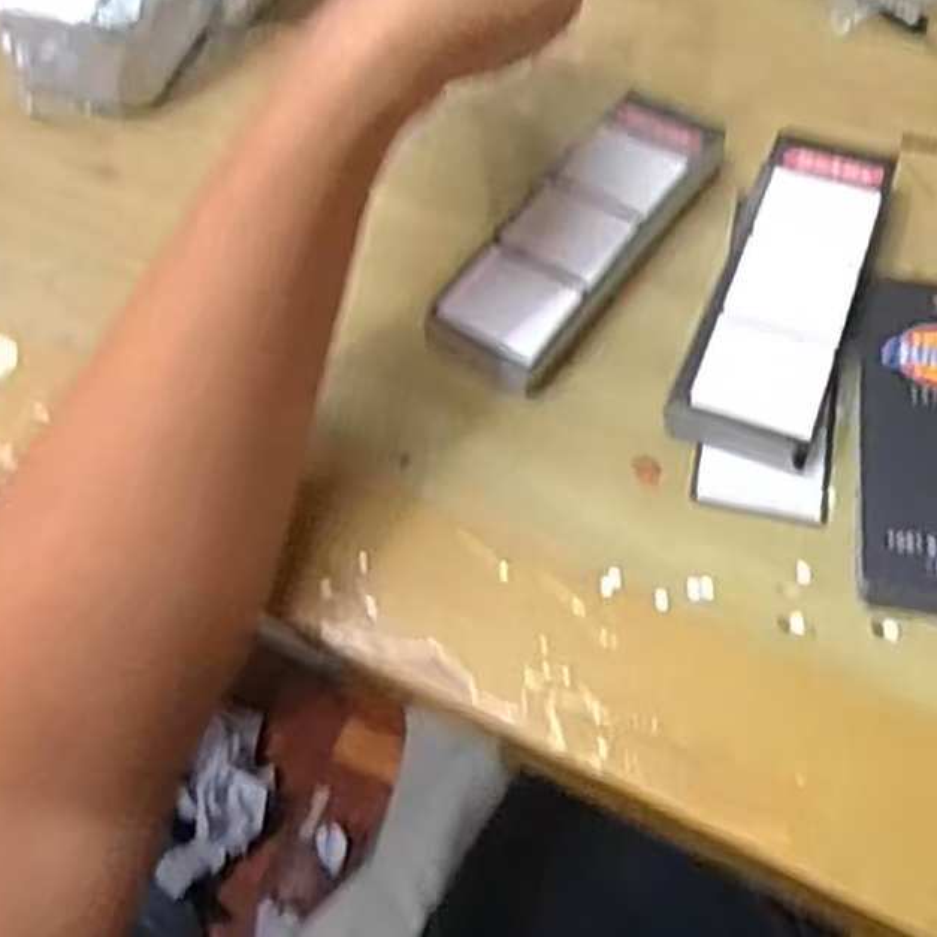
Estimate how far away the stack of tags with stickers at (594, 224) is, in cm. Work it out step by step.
Endpoints: (682, 110), (471, 368)
Actual size ≈ 10.7 cm
Size in pixels = √((682 − 471)² + (368 − 110)²) = 333 px
Focal length ≈ 1180 px
Depth = focal length × actual size / size in pixels = 1180 × 10.7 / 333 = 37.9 cm
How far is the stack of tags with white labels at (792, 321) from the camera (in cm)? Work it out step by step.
Endpoints: (825, 143), (731, 449)
Actual size ≈ 9.9 cm
Size in pixels = √((825 − 731)² + (449 − 143)²) = 320 px
Depth = focal length × actual size / size in pixels = 1180 × 9.9 / 320 = 36.5 cm
